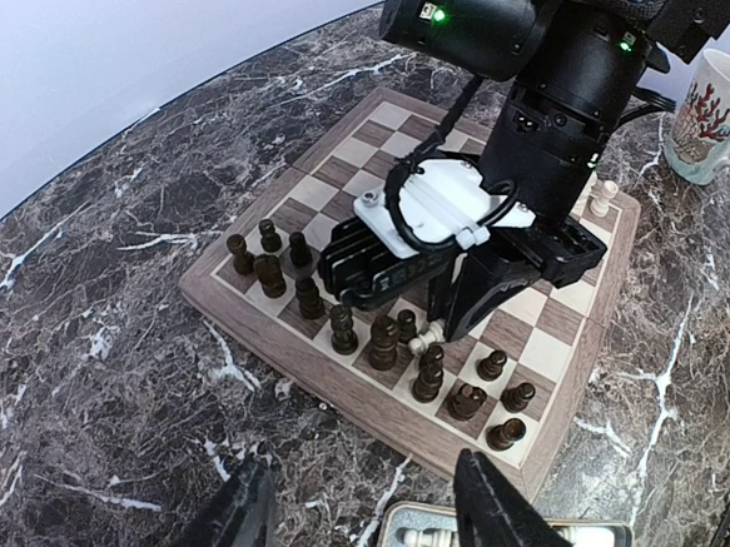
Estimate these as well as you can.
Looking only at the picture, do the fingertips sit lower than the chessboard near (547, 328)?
Yes.

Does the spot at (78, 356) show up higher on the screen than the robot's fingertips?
Yes.

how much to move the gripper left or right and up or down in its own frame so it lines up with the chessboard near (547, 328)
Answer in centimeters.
You'd move 13.0 cm to the right and 7.5 cm down.

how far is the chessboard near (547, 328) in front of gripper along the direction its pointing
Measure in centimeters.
The chessboard near (547, 328) is 16.6 cm ahead.

